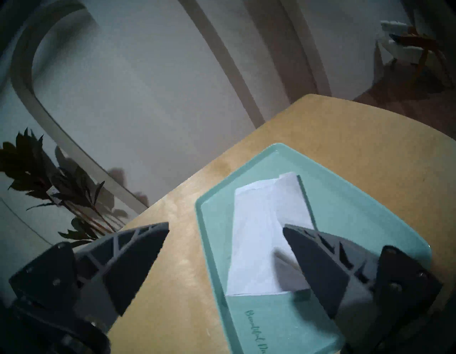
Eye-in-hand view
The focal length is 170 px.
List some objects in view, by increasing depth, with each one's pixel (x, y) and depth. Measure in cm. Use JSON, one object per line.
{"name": "mint green tray", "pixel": [290, 323], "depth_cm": 16.3}
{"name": "white folded paper", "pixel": [263, 262], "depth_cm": 23.0}

